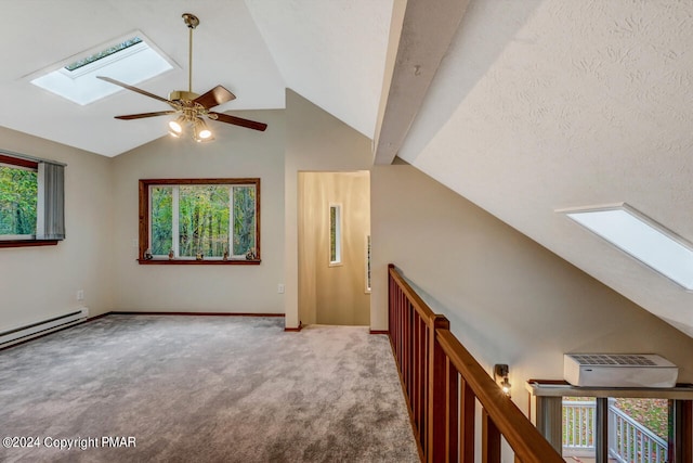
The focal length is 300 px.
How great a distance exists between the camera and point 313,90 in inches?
126

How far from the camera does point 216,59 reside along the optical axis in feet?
9.92

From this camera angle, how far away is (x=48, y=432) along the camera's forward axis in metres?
1.78

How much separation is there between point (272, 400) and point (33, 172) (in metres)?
3.90

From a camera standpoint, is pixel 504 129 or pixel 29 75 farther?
pixel 29 75

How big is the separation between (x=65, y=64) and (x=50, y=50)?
188mm

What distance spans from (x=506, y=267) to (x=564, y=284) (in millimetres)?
681

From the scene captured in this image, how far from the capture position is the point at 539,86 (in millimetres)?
1178

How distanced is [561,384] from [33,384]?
5.06m

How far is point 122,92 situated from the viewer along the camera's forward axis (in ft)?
10.5

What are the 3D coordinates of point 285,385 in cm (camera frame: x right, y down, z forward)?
(-48, 122, 233)

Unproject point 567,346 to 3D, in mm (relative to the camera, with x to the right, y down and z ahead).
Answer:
(2526, 1309, 3369)

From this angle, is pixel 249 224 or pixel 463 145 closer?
pixel 463 145

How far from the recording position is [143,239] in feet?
14.5

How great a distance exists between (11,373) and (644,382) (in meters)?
6.16

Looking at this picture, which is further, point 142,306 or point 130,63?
point 142,306

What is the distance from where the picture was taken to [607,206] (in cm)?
165

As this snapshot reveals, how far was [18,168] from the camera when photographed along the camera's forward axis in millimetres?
3330

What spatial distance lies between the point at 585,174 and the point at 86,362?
4.14 meters

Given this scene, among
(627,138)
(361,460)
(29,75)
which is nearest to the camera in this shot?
(627,138)

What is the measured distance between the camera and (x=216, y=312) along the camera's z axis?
4.34 meters

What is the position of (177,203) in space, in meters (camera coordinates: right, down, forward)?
(-2.57, -0.43, 4.48)

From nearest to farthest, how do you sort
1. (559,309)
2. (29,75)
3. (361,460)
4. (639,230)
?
1. (361,460)
2. (639,230)
3. (29,75)
4. (559,309)
